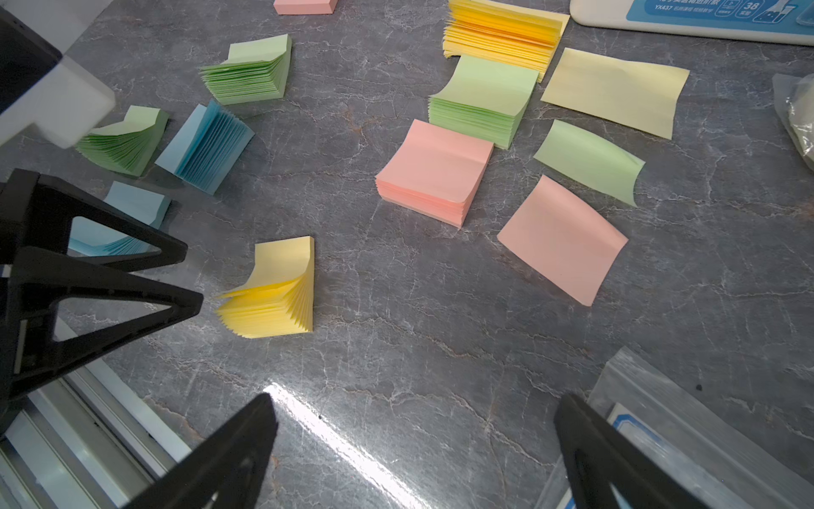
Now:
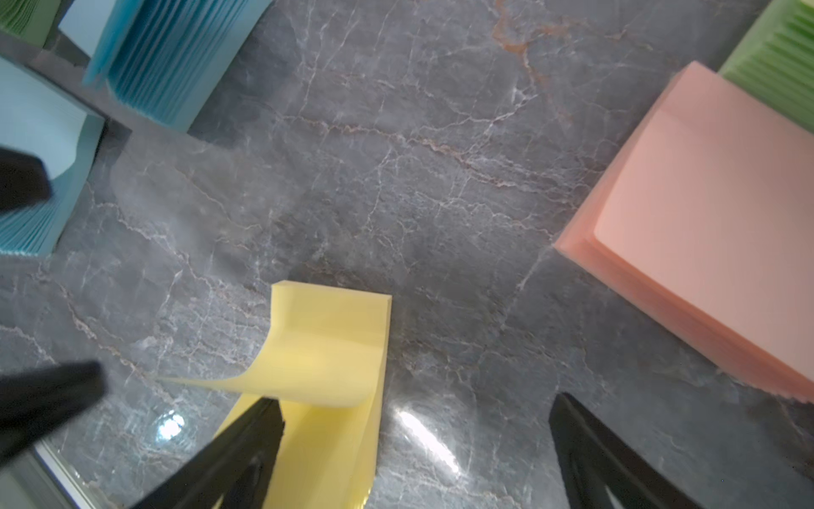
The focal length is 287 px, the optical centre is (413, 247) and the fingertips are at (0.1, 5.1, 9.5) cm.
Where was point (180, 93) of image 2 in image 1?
[212, 176]
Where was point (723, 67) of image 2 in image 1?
[429, 119]
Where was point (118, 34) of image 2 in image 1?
[189, 155]
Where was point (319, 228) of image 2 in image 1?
[278, 219]
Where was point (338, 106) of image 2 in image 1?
[285, 167]
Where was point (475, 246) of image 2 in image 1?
[350, 208]
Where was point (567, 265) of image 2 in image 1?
[389, 204]
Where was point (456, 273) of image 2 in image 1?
[343, 221]
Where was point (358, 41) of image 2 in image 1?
[292, 141]
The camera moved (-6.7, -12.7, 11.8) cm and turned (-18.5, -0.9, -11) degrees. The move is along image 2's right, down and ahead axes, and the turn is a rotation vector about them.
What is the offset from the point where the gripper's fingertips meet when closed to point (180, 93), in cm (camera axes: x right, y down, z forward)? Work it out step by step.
Match in image 1: (212, 176)
Lens distortion: small
Without the rotation = (212, 176) rotated by (18.5, 0.9, 11) degrees = (214, 21)
Shift in y = 21 - 93 = -72 px
Pixels from centre = 21 - 247 = -226 px
Depth = (focal length * move down - pixels from centre * move ahead) / shift = (287 * (-12.7) - (-226) * 11.8) / (-72) = (-3644.9 - (-2666.8)) / (-72) = -978.1 / (-72) = 13.6 cm
Right of the camera ≈ -11.1 cm
Down from the camera ≈ -6.7 cm
Offset = (right, down, depth) - fingertips = (-11.1, -6.7, 13.6) - (0.1, 5.1, 9.5) = (-11.2, -11.8, 4.1) cm
Would the fingertips close on that exact spot? no
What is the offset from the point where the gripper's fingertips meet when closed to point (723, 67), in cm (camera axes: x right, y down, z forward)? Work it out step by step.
Match in image 1: (429, 119)
Lens distortion: small
Without the rotation = (429, 119) rotated by (18.5, 0.9, 11) degrees = (478, -8)
Shift in x = 478 - 723 = -245 px
Pixels from centre = 478 - 413 = 65 px
Depth = (focal length * move right - pixels from centre * move ahead) / shift = (287 * (-6.7) - 65 * 11.8) / (-245) = (-1922.9 - 767) / (-245) = -2689.9 / (-245) = 11.0 cm
Right of the camera ≈ 11.9 cm
Down from the camera ≈ -6.5 cm
Offset = (right, down, depth) - fingertips = (11.9, -6.5, 11.0) - (0.1, 5.1, 9.5) = (11.8, -11.6, 1.5) cm
Would the fingertips close on that exact spot? no
